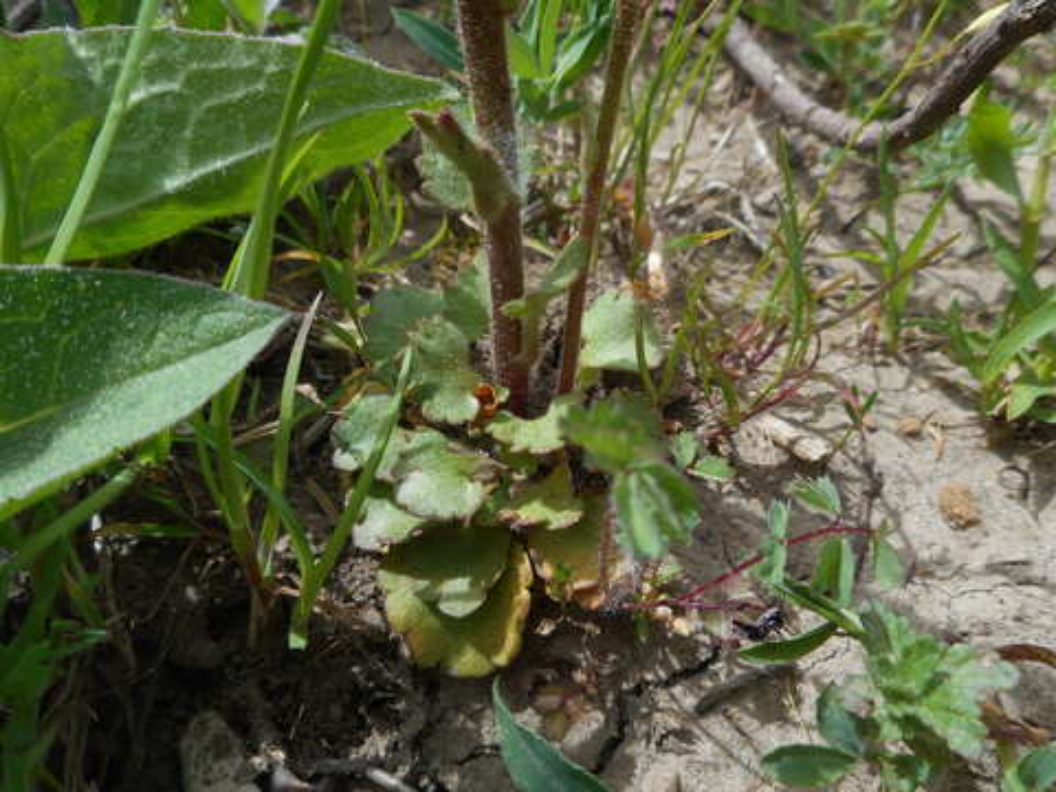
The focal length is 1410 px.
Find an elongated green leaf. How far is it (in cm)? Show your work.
Location: (788, 645)
Edge pixels: (742, 658), (834, 632)
Apparent span = √((834 - 742)² + (658 - 632)²) = 96 px
Physical span ≈ 1.3 cm
Depth = focal length · physical span / apparent span = 1410 · 1.3 / 96 = 19.1 cm
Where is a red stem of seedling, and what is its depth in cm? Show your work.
Location: (744, 568)
Edge pixels: (625, 608), (872, 529)
Apparent span = √((872 - 625)² + (608 - 529)²) = 259 px
Physical span ≈ 3.7 cm
Depth = focal length · physical span / apparent span = 1410 · 3.7 / 259 = 20.1 cm
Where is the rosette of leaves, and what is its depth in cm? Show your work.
Location: (476, 482)
Edge pixels: (436, 293), (507, 663)
Apparent span = √((507 - 436)² + (663 - 293)²) = 377 px
Physical span ≈ 5.5 cm
Depth = focal length · physical span / apparent span = 1410 · 5.5 / 377 = 20.6 cm
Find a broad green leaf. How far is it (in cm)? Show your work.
Location: (469, 632)
Edge pixels: (405, 641), (529, 606)
Apparent span = √((529 - 405)² + (641 - 606)²) = 129 px
Physical span ≈ 1.8 cm
Depth = focal length · physical span / apparent span = 1410 · 1.8 / 129 = 19.7 cm
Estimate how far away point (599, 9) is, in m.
0.225
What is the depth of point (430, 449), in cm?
20.8
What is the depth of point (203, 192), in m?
0.204
